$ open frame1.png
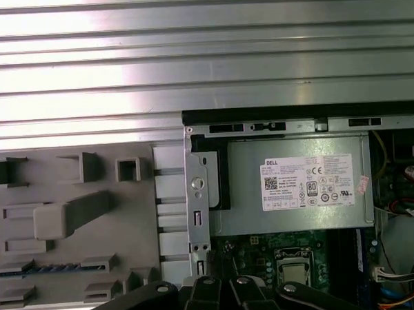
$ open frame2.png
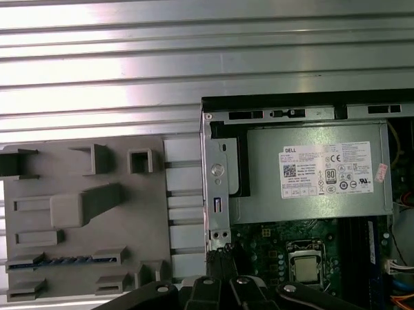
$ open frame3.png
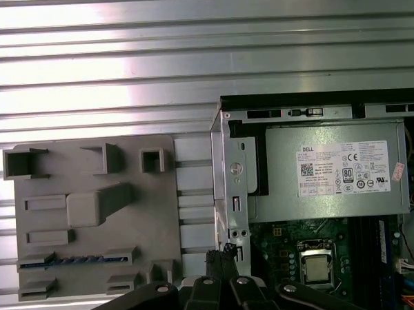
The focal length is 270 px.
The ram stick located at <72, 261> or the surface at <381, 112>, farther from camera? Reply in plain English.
The ram stick located at <72, 261>.

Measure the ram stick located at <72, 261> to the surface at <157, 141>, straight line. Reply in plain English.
That's roughly 19.2 centimeters.

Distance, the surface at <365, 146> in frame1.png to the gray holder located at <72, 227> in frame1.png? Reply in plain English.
26.5 centimeters

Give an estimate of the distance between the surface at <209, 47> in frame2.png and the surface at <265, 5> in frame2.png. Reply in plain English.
It's about 10.0 centimeters.

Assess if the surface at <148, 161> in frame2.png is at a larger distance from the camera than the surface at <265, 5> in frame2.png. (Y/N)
N.

